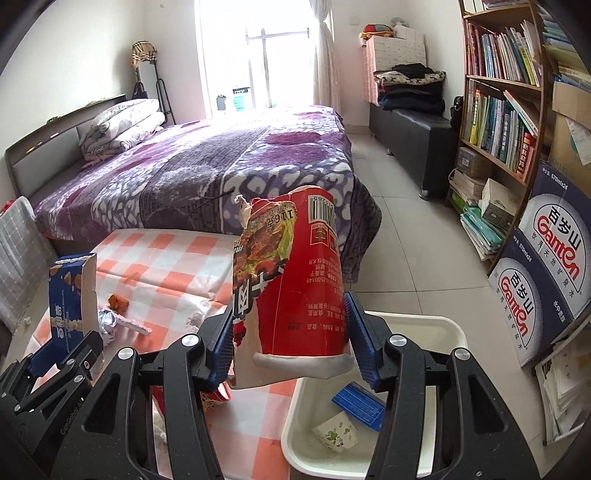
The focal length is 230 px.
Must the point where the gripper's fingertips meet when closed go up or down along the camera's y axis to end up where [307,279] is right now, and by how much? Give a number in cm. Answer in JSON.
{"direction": "up", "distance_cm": 2.1}

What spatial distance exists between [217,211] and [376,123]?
1872 millimetres

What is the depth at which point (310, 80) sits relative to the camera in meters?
1.94

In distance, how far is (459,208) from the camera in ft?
2.78

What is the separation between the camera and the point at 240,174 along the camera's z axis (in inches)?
18.69

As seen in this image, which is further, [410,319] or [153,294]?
[153,294]

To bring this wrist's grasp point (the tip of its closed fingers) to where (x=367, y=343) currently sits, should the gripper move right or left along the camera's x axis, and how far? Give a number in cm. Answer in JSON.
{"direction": "right", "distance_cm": 2.6}

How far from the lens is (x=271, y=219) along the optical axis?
0.10 meters

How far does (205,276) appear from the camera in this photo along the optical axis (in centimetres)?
36.7

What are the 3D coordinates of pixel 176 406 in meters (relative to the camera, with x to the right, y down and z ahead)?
(-0.032, 0.045, 0.043)

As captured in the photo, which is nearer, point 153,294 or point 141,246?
point 153,294

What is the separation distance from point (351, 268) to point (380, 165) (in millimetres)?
1185

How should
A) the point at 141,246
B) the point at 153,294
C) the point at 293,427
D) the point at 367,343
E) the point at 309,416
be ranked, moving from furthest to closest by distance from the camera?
the point at 141,246
the point at 309,416
the point at 153,294
the point at 293,427
the point at 367,343

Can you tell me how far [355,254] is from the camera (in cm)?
48.4

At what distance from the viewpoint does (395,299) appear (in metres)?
0.61

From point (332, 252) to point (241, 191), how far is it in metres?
0.41

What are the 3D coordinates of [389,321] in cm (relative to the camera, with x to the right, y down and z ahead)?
(13.1, 11.2, 28.6)

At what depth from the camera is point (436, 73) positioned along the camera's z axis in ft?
3.48

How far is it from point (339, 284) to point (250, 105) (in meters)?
2.74

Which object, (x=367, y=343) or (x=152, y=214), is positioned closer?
(x=367, y=343)

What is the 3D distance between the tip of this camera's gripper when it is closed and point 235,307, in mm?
43

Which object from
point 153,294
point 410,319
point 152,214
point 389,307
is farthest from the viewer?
point 389,307

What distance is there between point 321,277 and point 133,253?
0.50 m

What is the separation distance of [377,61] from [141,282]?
198.1 cm

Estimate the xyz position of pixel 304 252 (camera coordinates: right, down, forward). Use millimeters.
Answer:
(4, 5, 94)

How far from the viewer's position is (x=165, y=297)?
32.4 centimetres

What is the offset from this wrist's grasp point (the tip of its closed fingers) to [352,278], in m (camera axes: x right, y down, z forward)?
(0.129, 0.048, 0.374)
